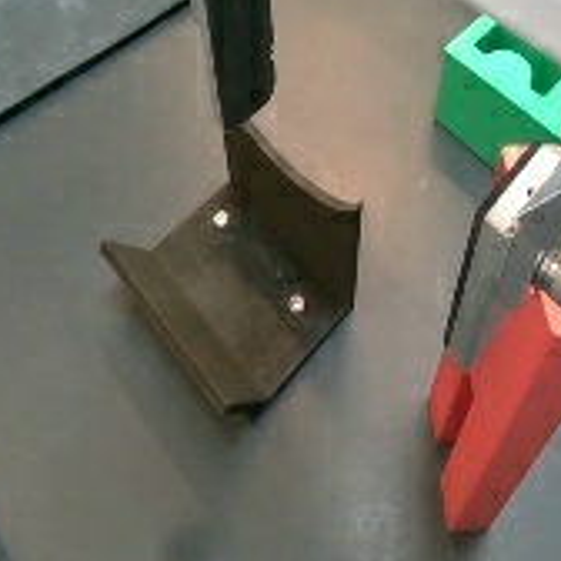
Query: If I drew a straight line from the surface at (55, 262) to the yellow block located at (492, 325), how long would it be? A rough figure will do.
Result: Can't see any yellow block
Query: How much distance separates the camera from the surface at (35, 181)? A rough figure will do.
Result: 41 centimeters
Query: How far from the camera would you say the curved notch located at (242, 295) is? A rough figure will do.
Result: 34 centimeters
